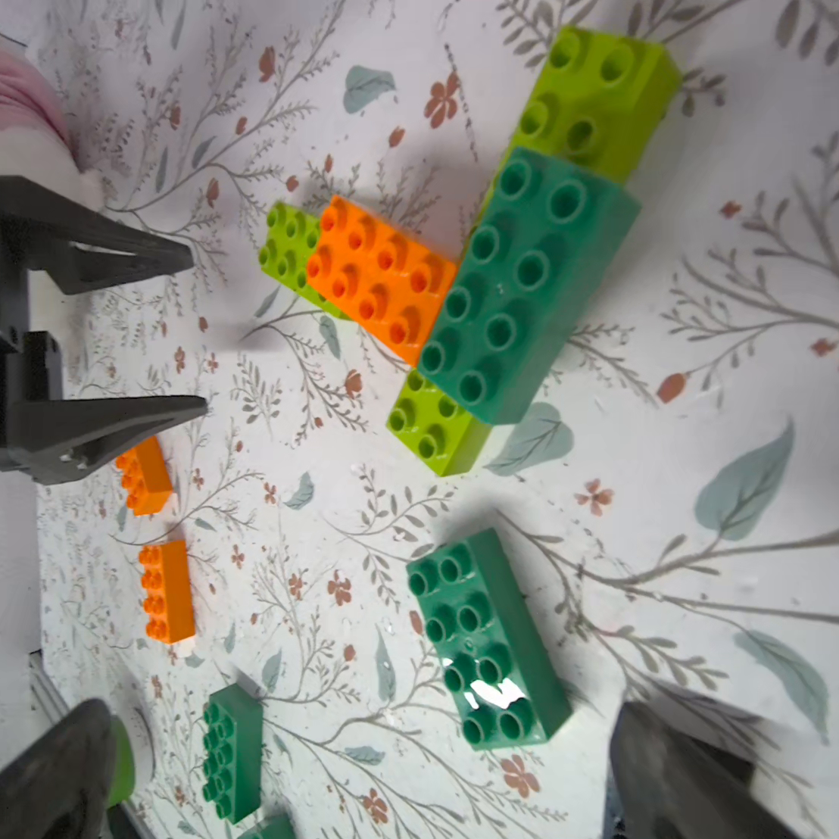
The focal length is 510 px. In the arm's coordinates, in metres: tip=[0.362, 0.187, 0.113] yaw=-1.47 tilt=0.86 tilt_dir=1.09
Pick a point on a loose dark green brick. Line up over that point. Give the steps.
Loose dark green brick: at (488, 637)
Where the gripper would land: (581, 602)
Error right in the image ≈ -0.023 m
Error up in the image ≈ -0.013 m
Image right, in the arm's axes = (cos(yaw), sin(yaw)) = (cos(-1.47), sin(-1.47)) = (0.101, -0.995)
Image up, in the arm's axes = (-sin(yaw), cos(yaw)) = (0.995, 0.101)
Move = error right × image right + error up × image up = -0.023 × (0.101, -0.995) + (-0.013) × (0.995, 0.101) = (-0.015, 0.022) m
Goal = tip + move = (0.362, 0.187) + (-0.015, 0.022) = (0.347, 0.209) m
Length of the move = √((-0.015)² + 0.022²) = 0.027 m
Lined up before moving (within 0.02 m)? 0.027 ≥ 0.02, so no
